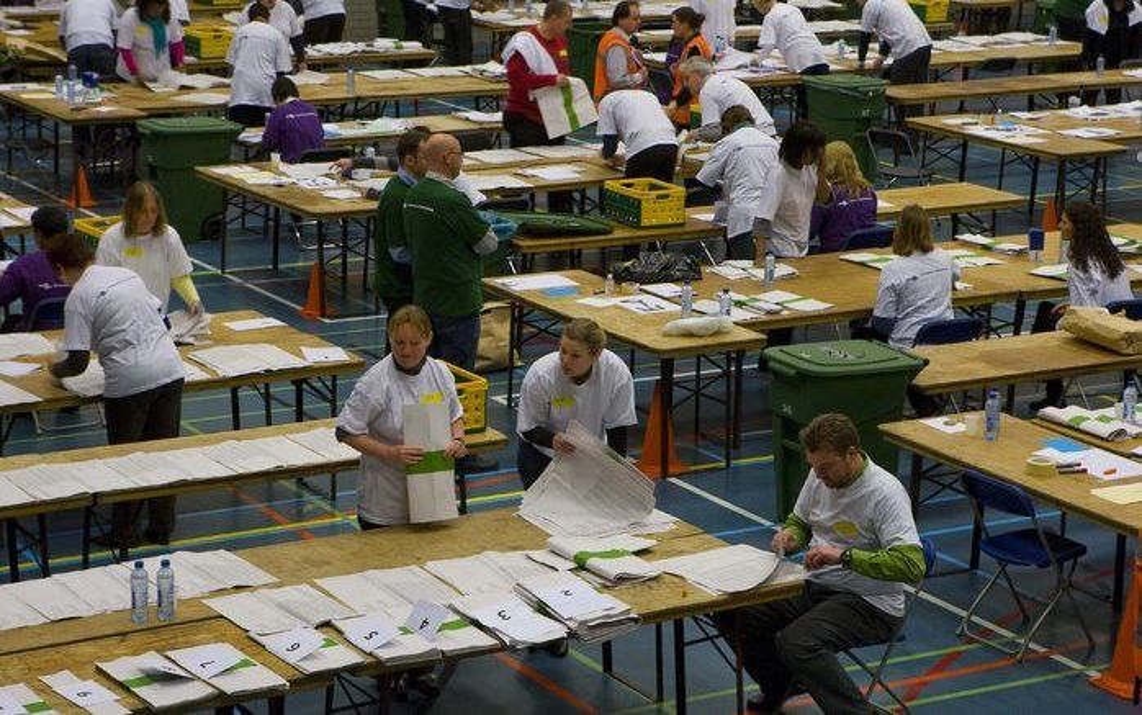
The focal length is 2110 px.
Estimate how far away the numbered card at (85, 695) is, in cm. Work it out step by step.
Edge pixels: (54, 688), (116, 699)
Actual span ≈ 22.7 cm
Apparent span = sqrt((116 - 54)^2 + (699 - 688)^2) = 63 px
Distance = focal length * actual span / apparent span = 2110 * 22.7 / 63 = 760.3 cm
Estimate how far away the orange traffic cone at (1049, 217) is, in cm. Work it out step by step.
Edge pixels: (1050, 197), (1049, 232)
Actual span ≈ 31.6 cm
Apparent span = sqrt((1050 - 1049)^2 + (232 - 197)^2) = 35 px
Distance = focal length * actual span / apparent span = 2110 * 31.6 / 35 = 1905.0 cm
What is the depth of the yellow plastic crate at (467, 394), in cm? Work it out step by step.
Edge pixels: (452, 364), (471, 434)
Actual span ≈ 38.1 cm
Apparent span = sqrt((471 - 452)^2 + (434 - 364)^2) = 73 px
Distance = focal length * actual span / apparent span = 2110 * 38.1 / 73 = 1101.2 cm
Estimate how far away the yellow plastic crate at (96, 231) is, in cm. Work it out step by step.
Edge pixels: (72, 224), (119, 221)
Actual span ≈ 33.4 cm
Apparent span = sqrt((119 - 72)^2 + (224 - 221)^2) = 47 px
Distance = focal length * actual span / apparent span = 2110 * 33.4 / 47 = 1499.4 cm
